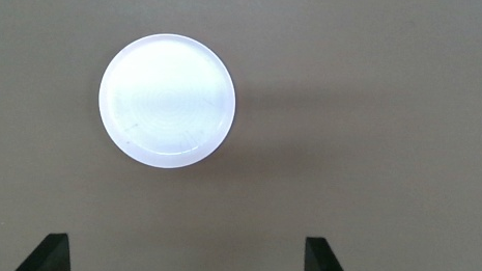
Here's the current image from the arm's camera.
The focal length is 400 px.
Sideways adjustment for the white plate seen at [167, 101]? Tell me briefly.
About 5.5 centimeters to the left.
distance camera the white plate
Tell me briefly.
It's 56.0 centimeters away.
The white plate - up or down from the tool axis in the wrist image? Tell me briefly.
Up in the wrist-cam view.
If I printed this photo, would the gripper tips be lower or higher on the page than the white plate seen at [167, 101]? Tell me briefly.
In the photo, the gripper tips appear lower than the white plate seen at [167, 101].
